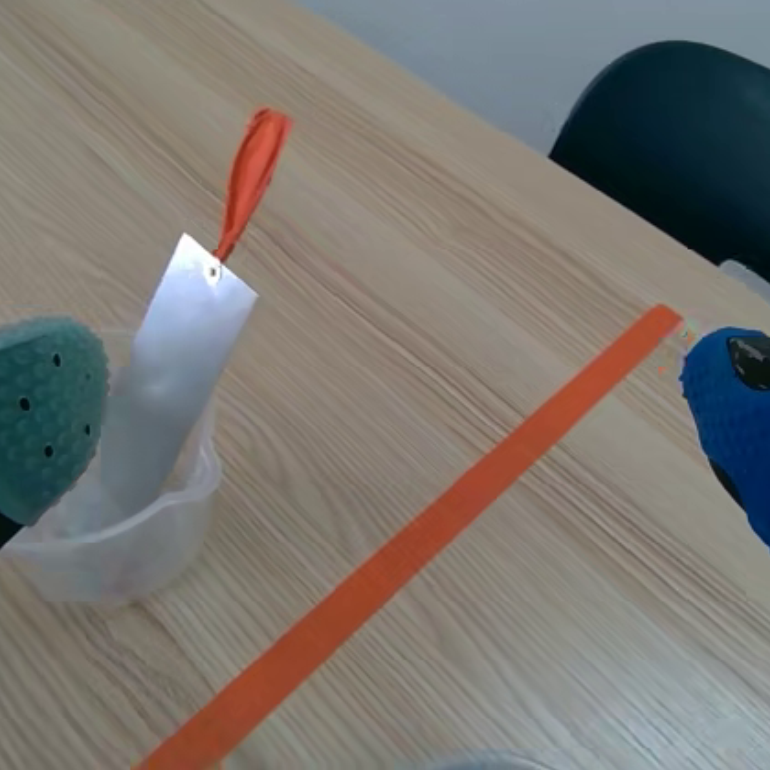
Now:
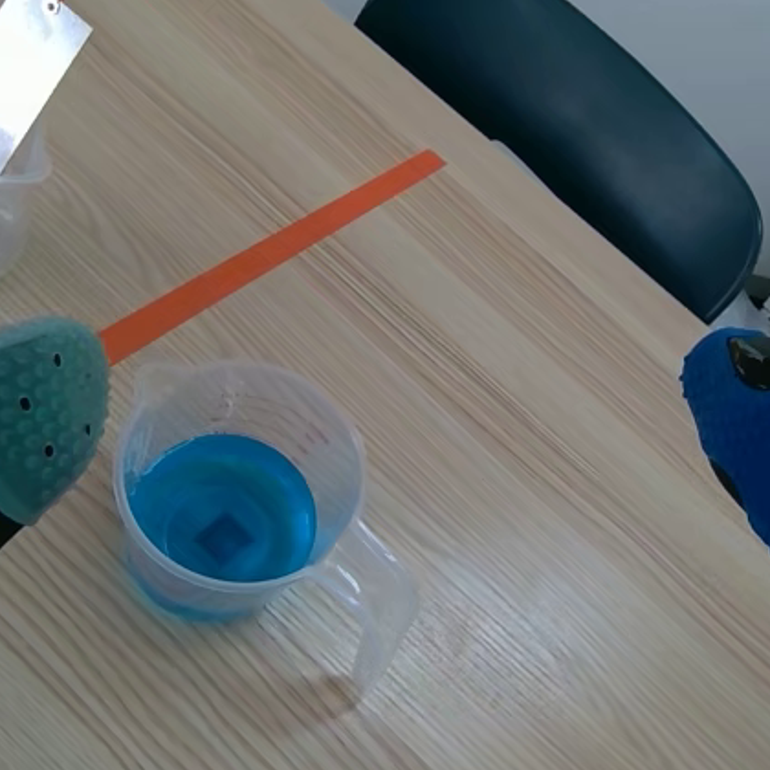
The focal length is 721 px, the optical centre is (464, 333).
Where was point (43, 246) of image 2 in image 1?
[230, 512]
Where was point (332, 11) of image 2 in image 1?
[525, 147]
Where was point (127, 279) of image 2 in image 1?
[323, 544]
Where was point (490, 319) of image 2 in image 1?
hidden
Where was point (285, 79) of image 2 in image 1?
[483, 245]
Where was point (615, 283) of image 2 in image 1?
out of view
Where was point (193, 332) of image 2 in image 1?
[401, 611]
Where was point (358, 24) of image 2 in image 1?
[554, 156]
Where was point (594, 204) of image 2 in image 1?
out of view
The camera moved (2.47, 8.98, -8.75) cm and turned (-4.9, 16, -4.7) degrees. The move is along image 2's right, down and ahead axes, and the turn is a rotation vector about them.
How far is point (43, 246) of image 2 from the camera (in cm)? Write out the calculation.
Match in image 1: (230, 512)
Lens distortion: small
Without the rotation = (230, 512) rotated by (4.9, -16, 4.7) degrees = (-29, 438)
Shift in y = 438 - 246 = 192 px
Pixels from centre = 438 - 333 = 105 px
Depth = (focal length * move down - pixels from centre * move ahead) / shift = (721 * 8.98 - 105 * (-8.75)) / 192 = (6474.58 - (-918.75)) / 192 = 7393.33 / 192 = 38.5 cm
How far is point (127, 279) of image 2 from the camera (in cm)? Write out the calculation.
Match in image 1: (323, 544)
Lens distortion: small
Without the rotation = (323, 544) rotated by (4.9, -16, 4.7) degrees = (85, 475)
Shift in y = 475 - 279 = 196 px
Pixels from centre = 475 - 333 = 142 px
Depth = (focal length * move down - pixels from centre * move ahead) / shift = (721 * 8.98 - 142 * (-8.75)) / 196 = (6474.58 - (-1242.5)) / 196 = 7717.08 / 196 = 39.4 cm
